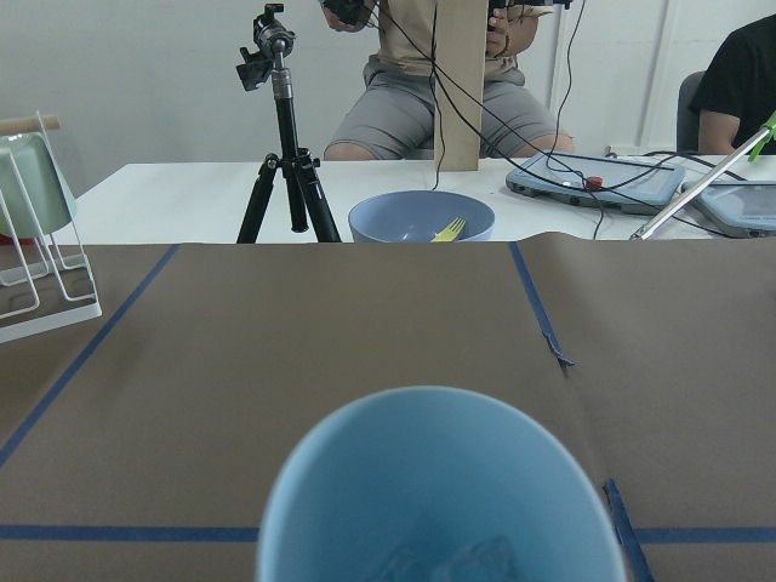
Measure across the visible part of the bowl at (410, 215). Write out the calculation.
True size ≈ 19.4 cm
Edges: (348, 216), (494, 216)
Size in the image = 494 - 348 = 146 px
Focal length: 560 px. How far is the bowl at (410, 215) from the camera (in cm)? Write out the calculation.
Depth = focal length × true size / size in the image = 560 × 19.4 / 146 = 74.4 cm
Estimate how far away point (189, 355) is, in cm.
47.7
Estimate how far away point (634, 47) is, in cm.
228.1
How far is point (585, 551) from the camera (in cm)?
16.2
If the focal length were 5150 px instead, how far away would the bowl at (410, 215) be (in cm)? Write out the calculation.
Depth = focal length × true size / size in the image = 5150 × 19.4 / 146 = 684.3 cm
